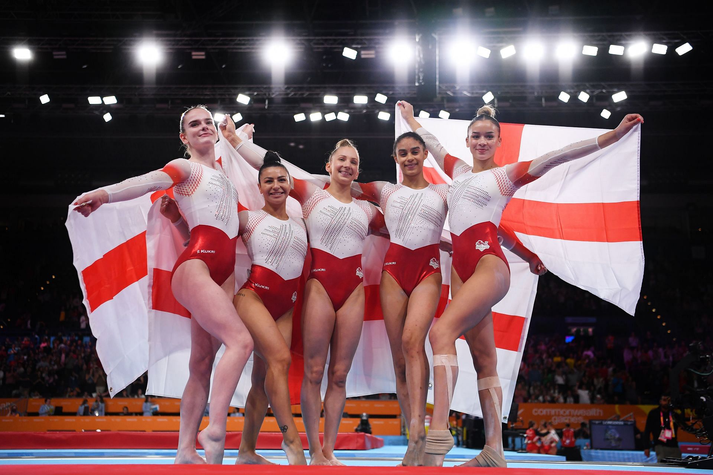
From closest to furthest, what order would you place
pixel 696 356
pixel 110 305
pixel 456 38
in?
pixel 110 305 < pixel 696 356 < pixel 456 38

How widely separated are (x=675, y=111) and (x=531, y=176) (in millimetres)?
12901

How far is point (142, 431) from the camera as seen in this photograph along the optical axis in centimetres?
984

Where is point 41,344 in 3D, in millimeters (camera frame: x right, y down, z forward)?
(-7956, 2702, 15438)

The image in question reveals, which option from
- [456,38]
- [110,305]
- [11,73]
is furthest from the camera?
[11,73]

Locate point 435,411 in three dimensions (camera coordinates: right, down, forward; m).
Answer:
(0.45, 0.99, 3.50)

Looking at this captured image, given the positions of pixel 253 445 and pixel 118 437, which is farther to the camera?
pixel 118 437

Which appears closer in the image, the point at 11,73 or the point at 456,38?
the point at 456,38

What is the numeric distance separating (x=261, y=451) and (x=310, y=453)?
479 cm

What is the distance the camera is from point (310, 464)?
3.79 m

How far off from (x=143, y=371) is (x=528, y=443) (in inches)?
286

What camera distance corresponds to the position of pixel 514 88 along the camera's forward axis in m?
12.9

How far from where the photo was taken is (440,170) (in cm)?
573

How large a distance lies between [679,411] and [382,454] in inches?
252

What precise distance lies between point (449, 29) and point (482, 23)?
73cm

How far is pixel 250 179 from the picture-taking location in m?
4.92

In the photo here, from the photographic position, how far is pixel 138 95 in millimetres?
12859

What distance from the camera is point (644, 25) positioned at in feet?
40.7

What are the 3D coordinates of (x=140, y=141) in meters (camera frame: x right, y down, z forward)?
(-6.34, -2.81, 18.00)

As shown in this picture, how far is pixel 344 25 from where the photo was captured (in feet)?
40.3

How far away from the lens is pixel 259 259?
13.2 feet

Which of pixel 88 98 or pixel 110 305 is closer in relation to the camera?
pixel 110 305

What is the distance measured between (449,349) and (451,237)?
0.87 m
